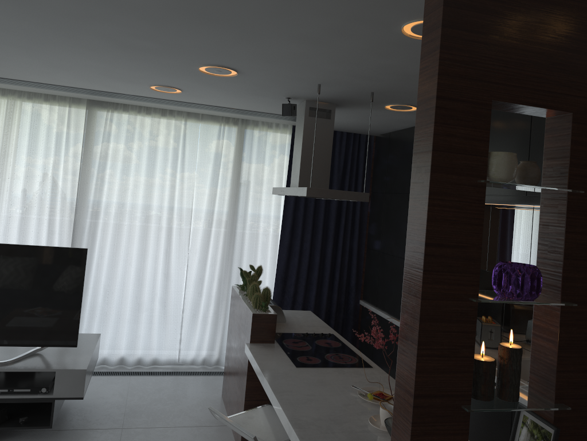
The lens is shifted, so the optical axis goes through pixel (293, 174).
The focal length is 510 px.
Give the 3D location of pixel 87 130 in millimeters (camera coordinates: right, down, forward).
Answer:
(-1999, -432, 4911)

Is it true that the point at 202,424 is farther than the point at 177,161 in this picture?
No

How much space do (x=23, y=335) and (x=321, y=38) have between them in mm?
2893

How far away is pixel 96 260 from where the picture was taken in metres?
4.92

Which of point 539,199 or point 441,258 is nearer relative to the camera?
point 441,258

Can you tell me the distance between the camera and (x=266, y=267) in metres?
5.32

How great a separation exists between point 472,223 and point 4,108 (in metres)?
4.74

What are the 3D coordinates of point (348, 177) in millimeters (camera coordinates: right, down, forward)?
(599, 21, 5487)

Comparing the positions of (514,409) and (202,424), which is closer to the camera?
(514,409)

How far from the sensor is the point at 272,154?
5366mm

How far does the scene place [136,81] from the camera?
381 centimetres

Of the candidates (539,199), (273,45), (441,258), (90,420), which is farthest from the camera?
(90,420)

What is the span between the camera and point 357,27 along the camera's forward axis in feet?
7.36

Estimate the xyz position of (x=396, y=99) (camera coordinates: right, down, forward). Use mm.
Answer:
(737, -545, 3626)

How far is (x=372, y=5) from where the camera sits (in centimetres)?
198

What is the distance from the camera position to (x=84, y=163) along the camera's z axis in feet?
16.0

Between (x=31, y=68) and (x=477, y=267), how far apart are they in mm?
3492

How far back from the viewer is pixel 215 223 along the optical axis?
17.2 feet

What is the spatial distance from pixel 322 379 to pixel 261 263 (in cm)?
249

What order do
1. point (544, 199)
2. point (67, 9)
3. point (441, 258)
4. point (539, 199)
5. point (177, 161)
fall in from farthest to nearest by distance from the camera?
point (177, 161), point (539, 199), point (67, 9), point (544, 199), point (441, 258)

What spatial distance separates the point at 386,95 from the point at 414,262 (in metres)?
2.30

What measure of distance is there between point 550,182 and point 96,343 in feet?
11.9

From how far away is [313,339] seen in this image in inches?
146
